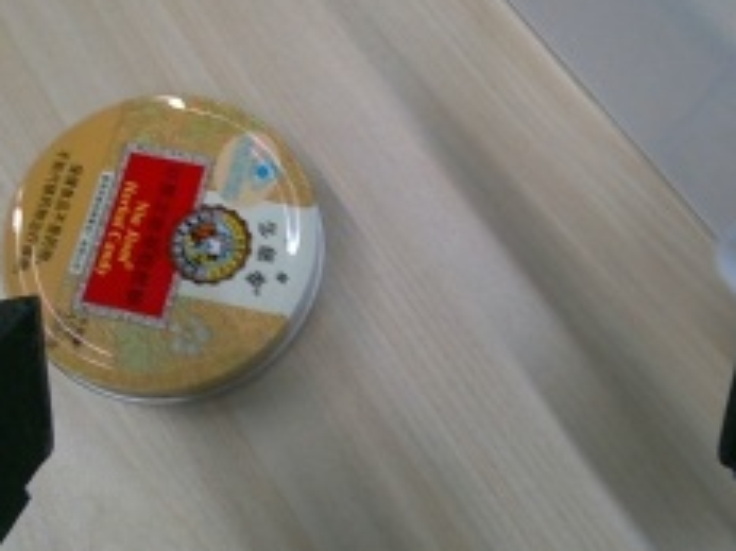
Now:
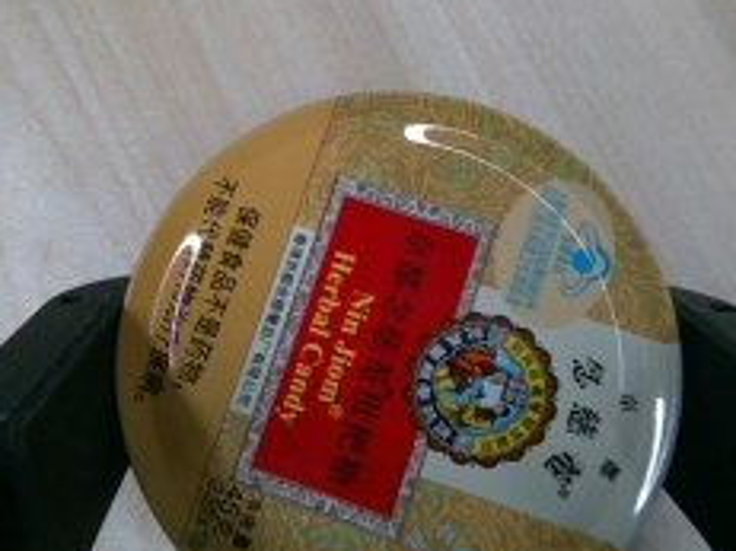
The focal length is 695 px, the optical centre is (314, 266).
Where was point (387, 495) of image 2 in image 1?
[159, 306]
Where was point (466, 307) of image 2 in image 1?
[199, 202]
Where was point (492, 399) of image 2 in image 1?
[215, 249]
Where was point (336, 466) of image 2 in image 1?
[130, 295]
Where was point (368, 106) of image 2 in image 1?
[142, 104]
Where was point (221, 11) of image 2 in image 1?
[62, 75]
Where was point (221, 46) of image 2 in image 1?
[63, 96]
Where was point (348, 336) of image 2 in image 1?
[135, 225]
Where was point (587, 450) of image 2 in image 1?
[269, 268]
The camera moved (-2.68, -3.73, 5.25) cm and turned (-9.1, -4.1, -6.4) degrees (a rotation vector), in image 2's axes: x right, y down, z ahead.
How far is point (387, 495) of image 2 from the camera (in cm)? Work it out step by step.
Match in image 1: (159, 306)
Lens distortion: small
Without the rotation = (159, 306) rotated by (9.1, 4.1, 6.4) degrees = (212, 181)
Shift in y = 181 - 495 = -314 px
Pixels from centre = 181 - 266 = -85 px
Depth = (focal length * move down - pixels from centre * move ahead) / shift = (695 * (-3.73) - (-85) * 5.25) / (-314) = (-2592.35 - (-446.25)) / (-314) = -2146.1 / (-314) = 6.8 cm
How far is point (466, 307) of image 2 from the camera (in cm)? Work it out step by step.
Match in image 1: (199, 202)
Lens distortion: small
Without the rotation = (199, 202) rotated by (9.1, 4.1, 6.4) degrees = (261, 79)
Shift in y = 79 - 307 = -228 px
Pixels from centre = 79 - 266 = -187 px
Depth = (focal length * move down - pixels from centre * move ahead) / shift = (695 * (-3.73) - (-187) * 5.25) / (-228) = (-2592.35 - (-981.75)) / (-228) = -1610.6 / (-228) = 7.1 cm
